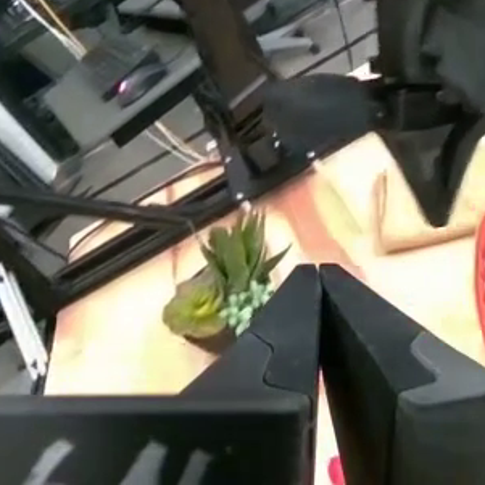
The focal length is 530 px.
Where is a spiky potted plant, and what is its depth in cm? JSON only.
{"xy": [218, 300], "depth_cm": 47.3}
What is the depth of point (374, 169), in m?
0.63
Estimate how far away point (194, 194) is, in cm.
75.1
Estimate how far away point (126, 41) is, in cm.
138.2
